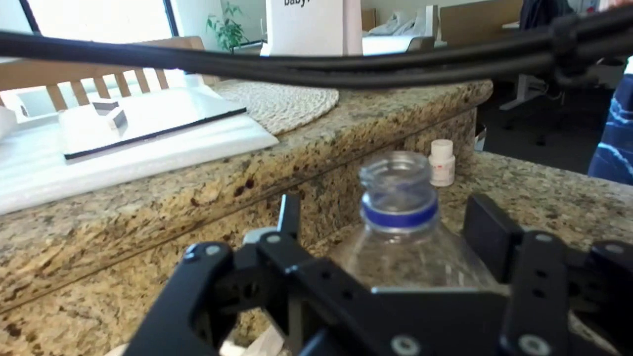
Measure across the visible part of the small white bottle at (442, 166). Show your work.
Real span: about 6.4 cm
Opposite edges: (442, 139), (442, 187)
Span in pixels = 187 - 139 = 48 px
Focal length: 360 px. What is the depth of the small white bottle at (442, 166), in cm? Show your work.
Depth = focal length * real span / span in pixels = 360 * 6.4 / 48 = 48.0 cm
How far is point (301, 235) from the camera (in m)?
0.384
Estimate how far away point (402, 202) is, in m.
0.178
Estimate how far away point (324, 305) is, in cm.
8.4
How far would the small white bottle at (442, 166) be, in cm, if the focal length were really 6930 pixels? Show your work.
Depth = focal length * real span / span in pixels = 6930 * 6.4 / 48 = 924.0 cm
